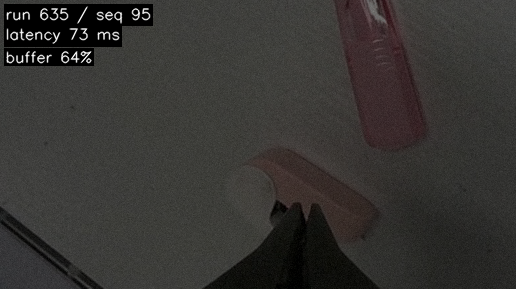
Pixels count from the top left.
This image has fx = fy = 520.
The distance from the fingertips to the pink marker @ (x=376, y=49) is 98 millimeters.
